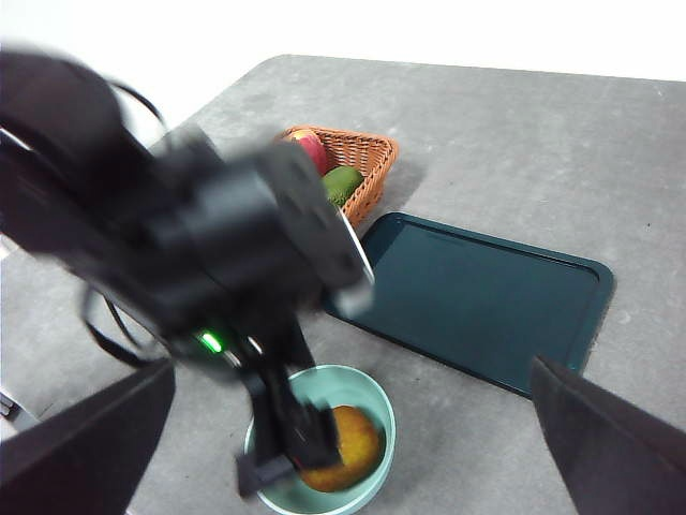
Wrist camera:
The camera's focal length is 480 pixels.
Q: Estimate depth: the spot at column 460, row 432.
A. 161.8cm
B. 80.9cm
C. 40.5cm
A: C.
Q: does the camera sit more than 80cm from the spot at column 404, row 298
A. No
B. Yes
A: A.
Q: Based on this photo, what's the distance between the spot at column 460, row 432 and the spot at column 613, row 370?
A. 14.1cm
B. 8.0cm
C. 25.0cm
A: A.
Q: Please report how much more distance separates the camera from the spot at column 385, row 63 than from the spot at column 441, row 491.
A. 11.4cm
B. 5.3cm
C. 53.2cm
D. 24.6cm
A: C.
Q: Is the distance from the camera to the spot at column 613, row 370 greater than the distance to the spot at column 515, row 253?
A. No
B. Yes
A: A.
Q: Please give distance of the spot at column 367, row 111 from the spot at column 385, row 63.
A. 3.9cm
B. 16.4cm
C. 8.0cm
D. 1.9cm
A: B.
Q: camera to the spot at column 367, row 111 distance pls
A. 372.1cm
B. 80.3cm
C. 800.8cm
D. 172.9cm
A: B.
Q: Using depth, how far is the spot at column 404, row 298 from the spot at column 515, row 253?
A. 9.1cm
B. 4.6cm
C. 12.9cm
D. 6.5cm
A: C.
